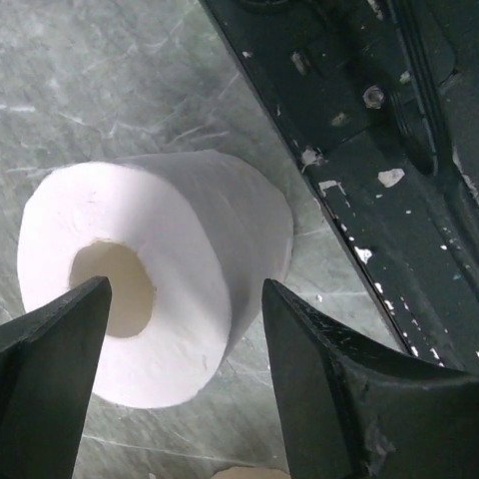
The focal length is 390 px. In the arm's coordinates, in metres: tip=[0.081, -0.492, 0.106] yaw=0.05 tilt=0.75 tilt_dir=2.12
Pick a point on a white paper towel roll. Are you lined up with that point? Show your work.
White paper towel roll: at (152, 270)
Spot straight below the gripper: (203, 291)
Error right in the image ≈ -0.016 m
Error up in the image ≈ 0.009 m
Image right, in the arm's axes = (cos(yaw), sin(yaw)) = (cos(0.05), sin(0.05)) = (0.999, 0.050)
Image up, in the arm's axes = (-sin(yaw), cos(yaw)) = (-0.050, 0.999)
Move = error right * image right + error up * image up = -0.016 * (0.999, 0.050) + 0.009 * (-0.050, 0.999) = (-0.016, 0.008) m
New position = tip + move = (0.081, -0.492) + (-0.016, 0.008) = (0.065, -0.484) m
Length of the move = sqrt((-0.016)^2 + 0.008^2) = 0.018 m
Lined up (within 0.02 m)? 0.018 < 0.02, so yes
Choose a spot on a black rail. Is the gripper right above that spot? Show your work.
Black rail: at (382, 129)
Spot straight below the gripper: (203, 291)
Error right in the image ≈ 0.056 m
Error up in the image ≈ 0.062 m
Image right, in the arm's axes = (cos(yaw), sin(yaw)) = (cos(0.05), sin(0.05)) = (0.999, 0.050)
Image up, in the arm's axes = (-sin(yaw), cos(yaw)) = (-0.050, 0.999)
Move = error right * image right + error up * image up = 0.056 * (0.999, 0.050) + 0.062 * (-0.050, 0.999) = (0.053, 0.065) m
New position = tip + move = (0.081, -0.492) + (0.053, 0.065) = (0.134, -0.427) m
Length of the move = sqrt(0.053^2 + 0.065^2) = 0.084 m
Lined up (within 0.02 m)? 0.084 >= 0.02, so no
